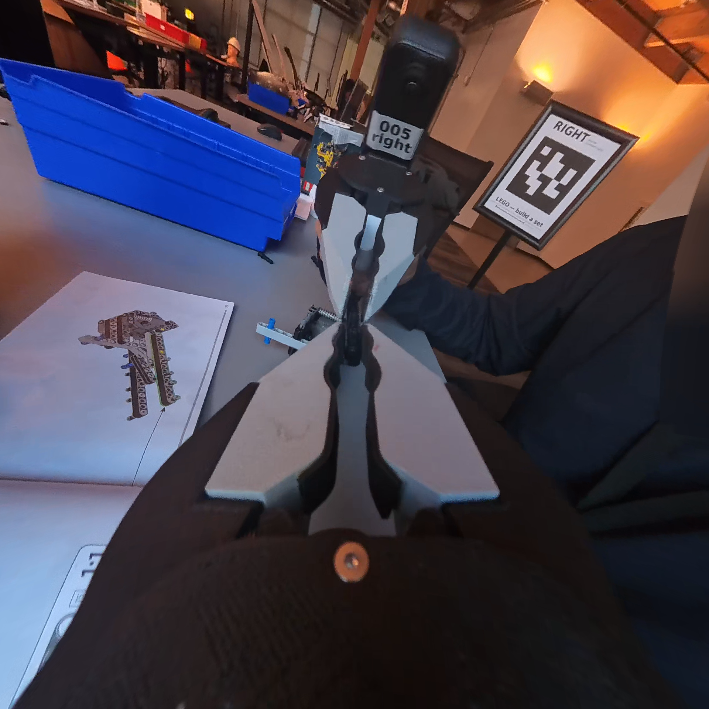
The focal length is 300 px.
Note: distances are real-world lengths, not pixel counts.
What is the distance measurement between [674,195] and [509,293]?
290.0 centimetres

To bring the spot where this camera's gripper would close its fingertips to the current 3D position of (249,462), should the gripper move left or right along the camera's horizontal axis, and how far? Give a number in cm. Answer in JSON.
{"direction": "left", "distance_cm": 2.5}

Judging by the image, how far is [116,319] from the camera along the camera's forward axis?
239 mm

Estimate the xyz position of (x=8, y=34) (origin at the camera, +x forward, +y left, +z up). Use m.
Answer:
(1.197, 1.391, 1.287)

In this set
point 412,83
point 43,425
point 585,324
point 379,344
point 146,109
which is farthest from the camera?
point 146,109

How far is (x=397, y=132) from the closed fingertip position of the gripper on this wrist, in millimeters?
172

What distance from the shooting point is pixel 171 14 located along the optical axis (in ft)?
14.79

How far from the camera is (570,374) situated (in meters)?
0.30

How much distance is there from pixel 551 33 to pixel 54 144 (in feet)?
21.44

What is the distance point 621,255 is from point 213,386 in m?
0.43

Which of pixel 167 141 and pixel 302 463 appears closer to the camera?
pixel 302 463

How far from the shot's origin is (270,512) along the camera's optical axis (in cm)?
6.0

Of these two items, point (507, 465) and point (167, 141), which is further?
point (167, 141)

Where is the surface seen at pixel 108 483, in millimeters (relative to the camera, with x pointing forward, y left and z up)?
(155, 129, -67)

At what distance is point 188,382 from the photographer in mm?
219

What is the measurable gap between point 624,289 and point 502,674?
1.215ft

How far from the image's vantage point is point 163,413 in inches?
7.64

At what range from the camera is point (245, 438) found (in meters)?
0.08

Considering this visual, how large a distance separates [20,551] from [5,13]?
2.16 metres

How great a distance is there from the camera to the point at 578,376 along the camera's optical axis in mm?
289

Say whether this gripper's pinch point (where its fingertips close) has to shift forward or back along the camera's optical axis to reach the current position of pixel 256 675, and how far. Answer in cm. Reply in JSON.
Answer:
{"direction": "back", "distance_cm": 11.3}

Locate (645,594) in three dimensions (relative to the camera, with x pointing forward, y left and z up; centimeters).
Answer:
(19.8, -19.4, -16.0)

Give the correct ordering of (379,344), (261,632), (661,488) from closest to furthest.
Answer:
(261,632), (379,344), (661,488)

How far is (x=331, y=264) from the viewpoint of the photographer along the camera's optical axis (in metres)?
0.19

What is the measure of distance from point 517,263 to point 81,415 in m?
5.37

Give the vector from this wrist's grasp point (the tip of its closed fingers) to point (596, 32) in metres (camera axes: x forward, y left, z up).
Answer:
(3.918, -3.317, 4.394)

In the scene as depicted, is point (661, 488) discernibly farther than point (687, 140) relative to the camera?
No
